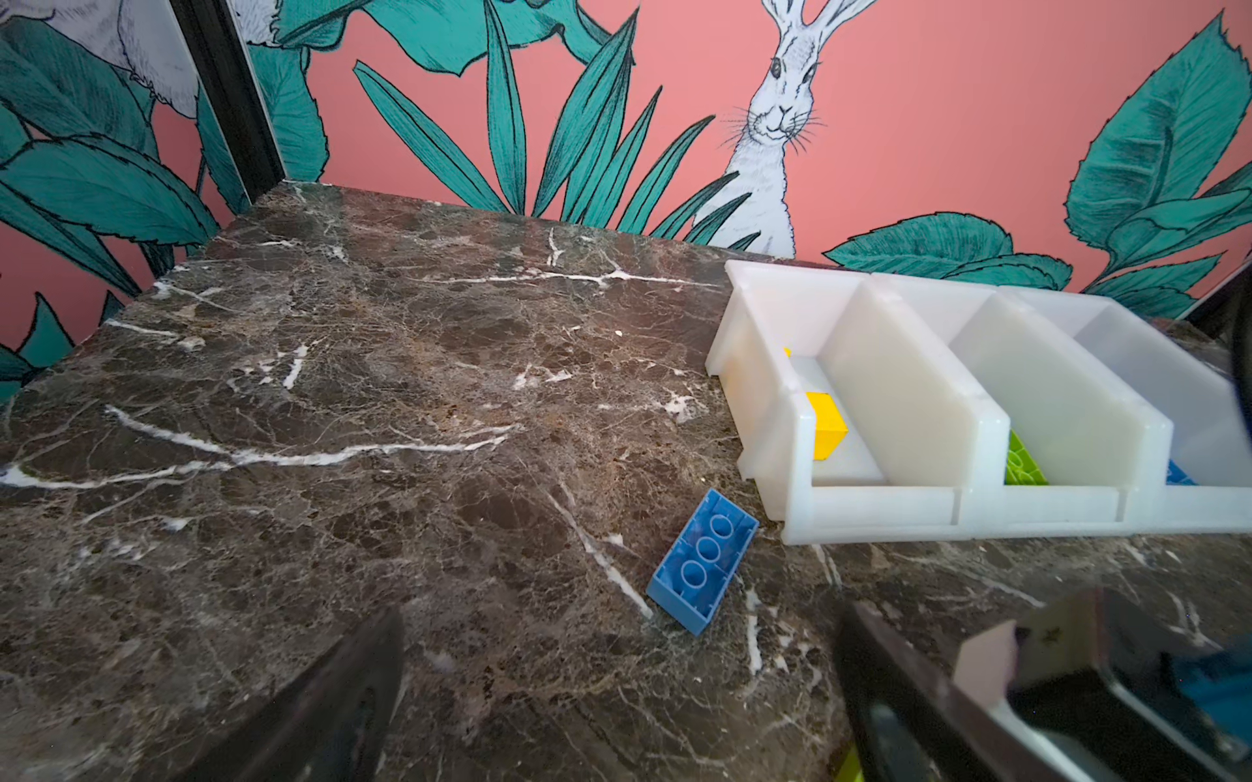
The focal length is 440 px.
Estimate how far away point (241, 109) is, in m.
0.429
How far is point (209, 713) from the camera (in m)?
0.174
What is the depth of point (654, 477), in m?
0.282
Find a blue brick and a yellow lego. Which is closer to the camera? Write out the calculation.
Blue brick: pixel (688, 584), depth ≈ 21.6 cm
Yellow lego: pixel (832, 430), depth ≈ 28.8 cm
Depths: 21.6 < 28.8
Closer: blue brick
